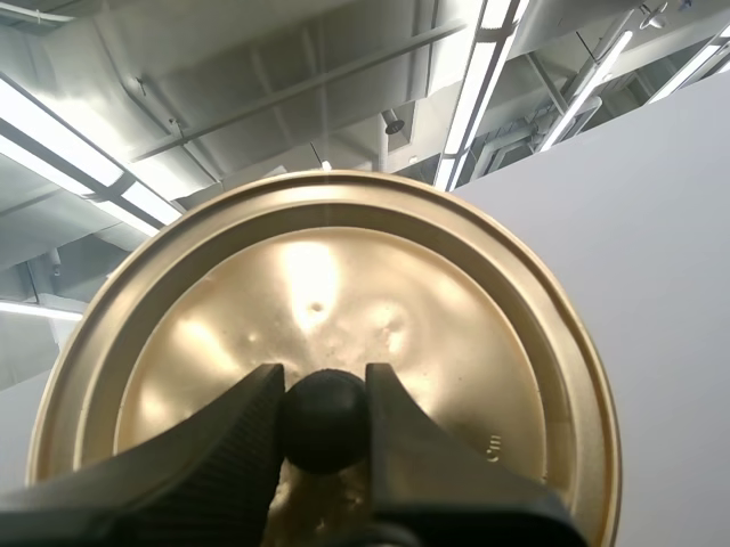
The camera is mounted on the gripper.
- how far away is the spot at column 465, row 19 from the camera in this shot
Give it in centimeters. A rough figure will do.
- About 175cm.
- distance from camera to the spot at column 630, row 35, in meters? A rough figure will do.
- About 2.13m.
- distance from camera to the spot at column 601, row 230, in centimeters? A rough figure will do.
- About 37cm.
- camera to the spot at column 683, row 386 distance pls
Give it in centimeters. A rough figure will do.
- About 31cm.
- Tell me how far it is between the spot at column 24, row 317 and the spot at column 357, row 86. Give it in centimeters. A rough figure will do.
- About 198cm.
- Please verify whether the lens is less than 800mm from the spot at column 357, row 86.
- No.
